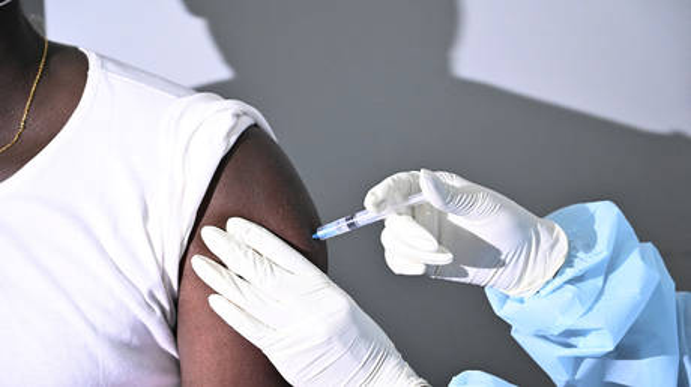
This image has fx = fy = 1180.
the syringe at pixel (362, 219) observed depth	87.0 centimetres
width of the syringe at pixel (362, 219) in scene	1.0 centimetres
